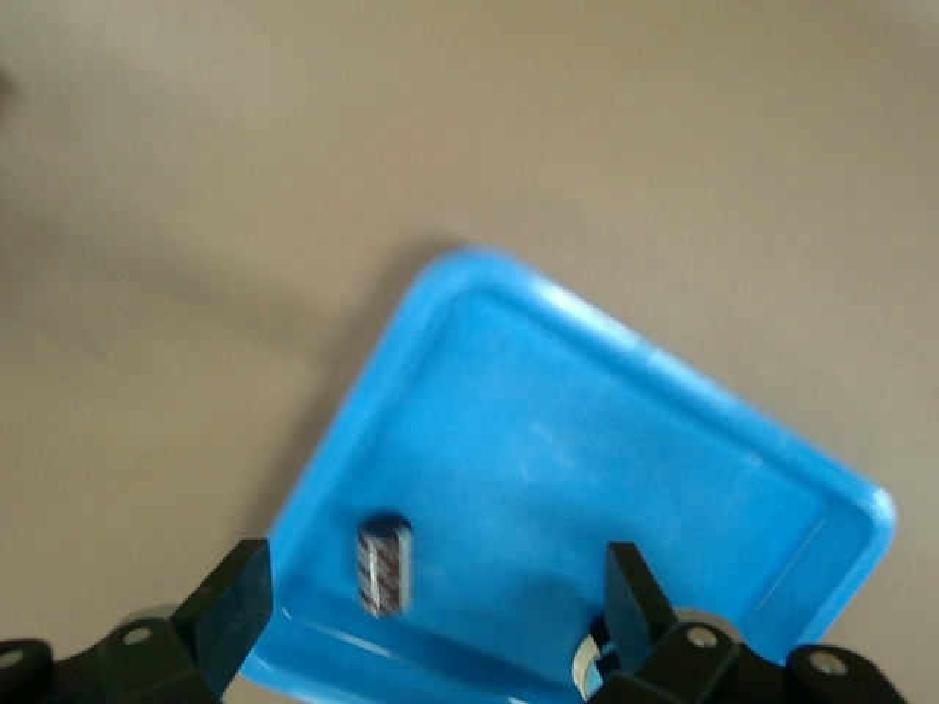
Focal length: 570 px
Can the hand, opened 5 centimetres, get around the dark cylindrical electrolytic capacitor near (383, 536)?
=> Yes.
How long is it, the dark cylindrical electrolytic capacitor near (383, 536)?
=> Around 5.2 centimetres, longest side.
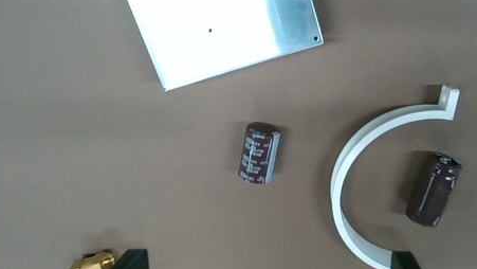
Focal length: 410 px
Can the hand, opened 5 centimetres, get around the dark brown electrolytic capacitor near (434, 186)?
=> Yes.
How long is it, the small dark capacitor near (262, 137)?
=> Around 5.2 centimetres, longest side.
